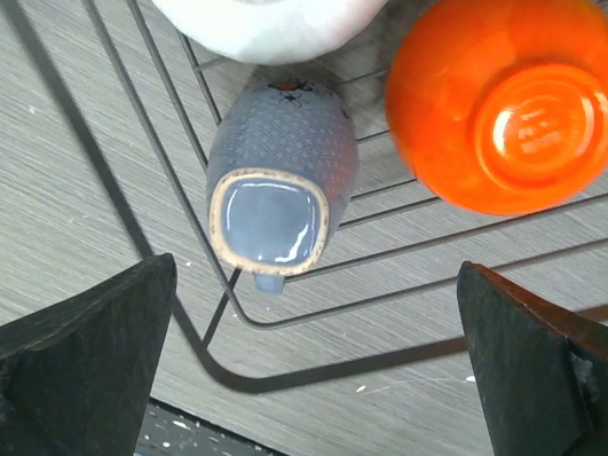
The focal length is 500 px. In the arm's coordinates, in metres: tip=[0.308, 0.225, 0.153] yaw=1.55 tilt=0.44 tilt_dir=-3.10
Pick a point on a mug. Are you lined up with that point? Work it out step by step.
Mug: at (284, 155)
Spot straight below the gripper: (315, 229)
Error right in the picture: about -0.011 m
Error up in the picture: about 0.023 m
Picture right, in the arm's axes = (cos(yaw), sin(yaw)) = (cos(1.55), sin(1.55)) = (0.021, 1.000)
Picture up, in the arm's axes = (-sin(yaw), cos(yaw)) = (-1.000, 0.021)
Move = error right * picture right + error up * picture up = -0.011 * (0.021, 1.000) + 0.023 * (-1.000, 0.021) = (-0.023, -0.011) m
New position = tip + move = (0.308, 0.225) + (-0.023, -0.011) = (0.285, 0.214) m
Distance to move = sqrt((-0.023)^2 + (-0.011)^2) = 0.025 m
Lined up (within 0.02 m)? 0.025 >= 0.02, so no
